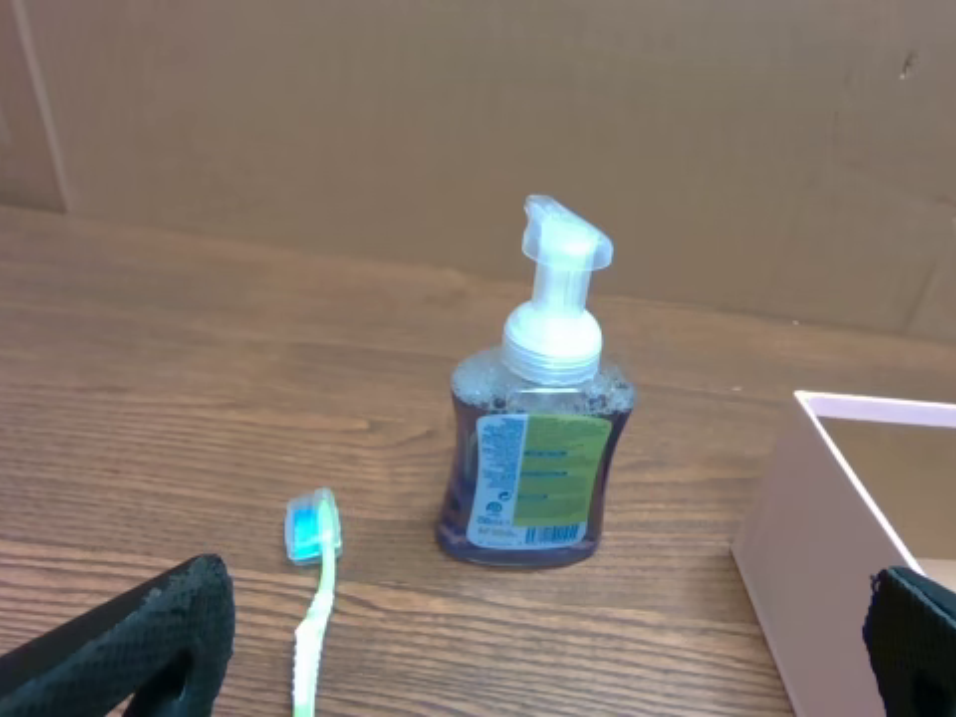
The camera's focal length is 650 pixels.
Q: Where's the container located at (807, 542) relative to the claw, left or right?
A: Going by the photo, right.
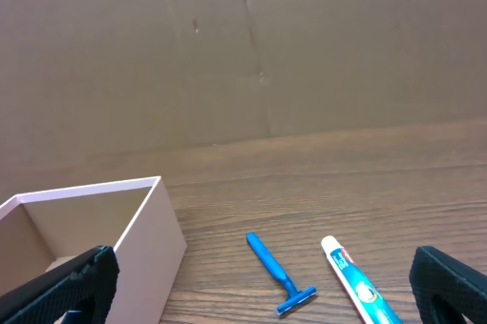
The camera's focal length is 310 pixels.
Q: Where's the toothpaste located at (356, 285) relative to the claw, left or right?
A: Going by the photo, right.
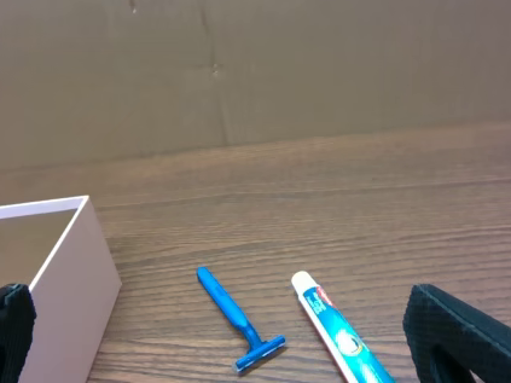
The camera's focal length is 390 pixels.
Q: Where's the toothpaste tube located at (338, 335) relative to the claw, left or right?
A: Going by the photo, right.
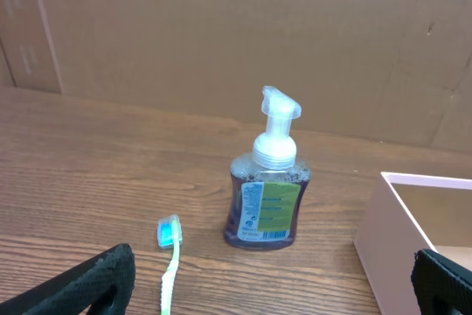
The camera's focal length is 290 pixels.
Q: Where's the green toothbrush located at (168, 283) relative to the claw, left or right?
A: Going by the photo, left.
